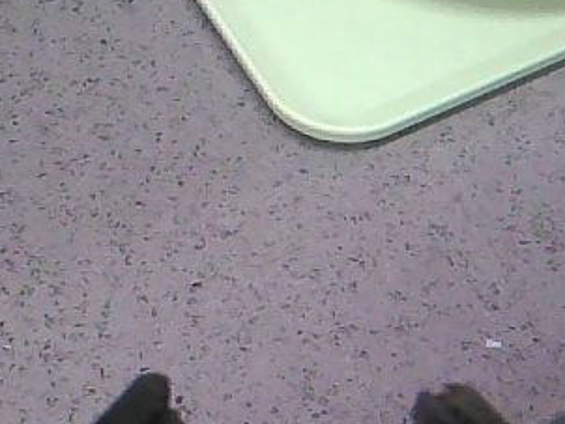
Of pixel 25,381 and pixel 131,139, the shallower in depth is pixel 25,381.
Relative to the camera, pixel 281,348 sits at a depth of 30.0 centimetres.
Pixel 369,342 has a depth from the camera of 30.1 centimetres.
Depth-wise, of pixel 429,38 and pixel 401,398, the nearer is pixel 401,398.
From the viewpoint of this photo, pixel 463,355 is 29.9 centimetres away.
